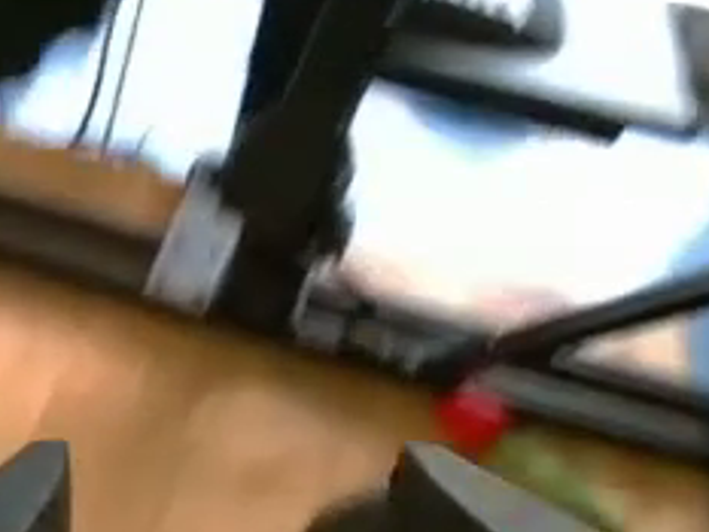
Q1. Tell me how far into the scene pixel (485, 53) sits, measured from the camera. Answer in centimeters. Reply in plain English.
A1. 104.4 cm from the camera.

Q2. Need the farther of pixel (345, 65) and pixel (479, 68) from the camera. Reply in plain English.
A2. Pixel (479, 68) is more distant.

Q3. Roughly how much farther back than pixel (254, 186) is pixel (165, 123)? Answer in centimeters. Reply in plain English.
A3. Pixel (165, 123) is farther by 39.0 cm.

